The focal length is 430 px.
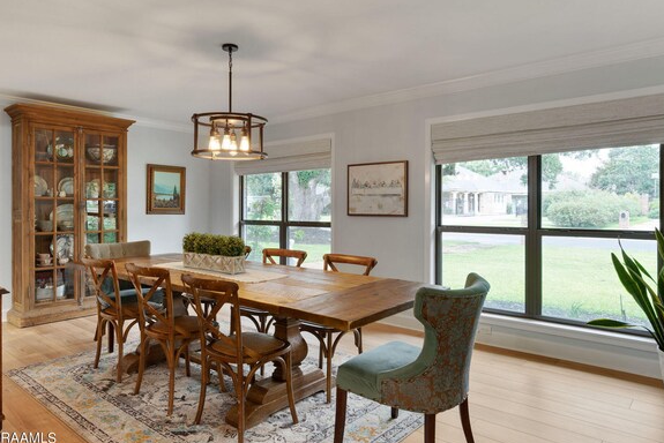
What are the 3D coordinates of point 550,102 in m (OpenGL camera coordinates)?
(1.75, 0.96, -3.50)

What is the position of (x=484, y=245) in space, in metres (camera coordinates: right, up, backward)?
(1.41, -0.22, -4.03)

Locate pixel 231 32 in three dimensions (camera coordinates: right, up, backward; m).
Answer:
(-0.66, 1.24, -2.79)

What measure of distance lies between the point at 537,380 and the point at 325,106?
3322 mm

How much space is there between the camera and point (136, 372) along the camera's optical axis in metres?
3.17

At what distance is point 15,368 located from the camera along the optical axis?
3.24 m

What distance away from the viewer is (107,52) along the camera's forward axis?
3.11 metres

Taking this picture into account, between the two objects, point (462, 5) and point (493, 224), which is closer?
point (462, 5)

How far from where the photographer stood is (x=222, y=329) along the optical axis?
4299mm

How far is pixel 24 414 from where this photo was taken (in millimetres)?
2551

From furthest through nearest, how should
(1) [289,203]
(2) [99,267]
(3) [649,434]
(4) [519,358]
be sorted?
(1) [289,203]
(4) [519,358]
(2) [99,267]
(3) [649,434]

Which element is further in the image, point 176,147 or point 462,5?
point 176,147

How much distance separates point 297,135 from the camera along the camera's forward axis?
519 cm

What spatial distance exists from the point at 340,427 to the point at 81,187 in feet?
13.1

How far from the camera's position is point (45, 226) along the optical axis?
448 cm

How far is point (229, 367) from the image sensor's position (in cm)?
230

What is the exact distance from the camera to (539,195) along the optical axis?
3.72m

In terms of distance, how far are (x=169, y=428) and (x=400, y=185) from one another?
9.54ft

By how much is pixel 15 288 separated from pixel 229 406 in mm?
3194

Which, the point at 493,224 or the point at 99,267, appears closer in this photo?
the point at 99,267

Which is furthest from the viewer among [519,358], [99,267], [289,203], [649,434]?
[289,203]

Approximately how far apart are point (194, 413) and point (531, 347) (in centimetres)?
272

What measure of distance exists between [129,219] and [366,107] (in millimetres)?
3200
